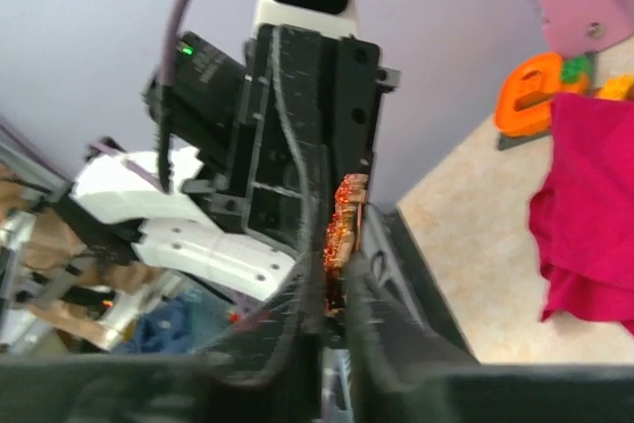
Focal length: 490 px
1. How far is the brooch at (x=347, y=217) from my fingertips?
14 mm
